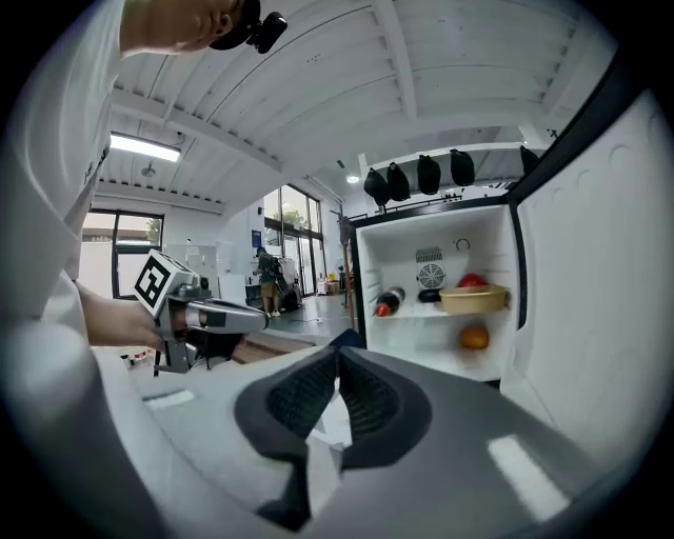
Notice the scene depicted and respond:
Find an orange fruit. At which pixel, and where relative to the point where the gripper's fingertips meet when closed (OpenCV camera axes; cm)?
(475, 338), offset (44.5, 17.2, 28.3)

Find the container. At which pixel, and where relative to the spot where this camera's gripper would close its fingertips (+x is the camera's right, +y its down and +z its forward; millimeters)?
(475, 299), offset (325, 20, 191)

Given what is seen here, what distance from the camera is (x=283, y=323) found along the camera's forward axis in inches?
110.06

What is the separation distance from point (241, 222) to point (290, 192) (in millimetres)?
2477

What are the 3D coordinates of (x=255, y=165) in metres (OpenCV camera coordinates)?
(-1.283, -1.595, 2.066)

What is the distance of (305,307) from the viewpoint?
3.942 meters

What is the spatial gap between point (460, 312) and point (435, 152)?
43.71 inches

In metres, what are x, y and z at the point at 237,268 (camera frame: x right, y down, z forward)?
(-2.202, 0.019, 3.159)

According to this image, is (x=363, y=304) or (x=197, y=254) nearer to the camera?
(x=363, y=304)

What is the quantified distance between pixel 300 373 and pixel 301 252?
5507mm

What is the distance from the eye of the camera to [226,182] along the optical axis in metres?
2.313

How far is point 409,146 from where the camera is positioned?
1970 millimetres

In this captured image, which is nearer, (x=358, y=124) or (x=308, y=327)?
(x=358, y=124)

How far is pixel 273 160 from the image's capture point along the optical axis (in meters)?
2.021

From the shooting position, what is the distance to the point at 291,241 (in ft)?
16.900

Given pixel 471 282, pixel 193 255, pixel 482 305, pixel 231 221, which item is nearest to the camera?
pixel 482 305

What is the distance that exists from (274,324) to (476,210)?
10.336 feet

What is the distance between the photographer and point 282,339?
2.257m

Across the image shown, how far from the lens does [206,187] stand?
2.289m
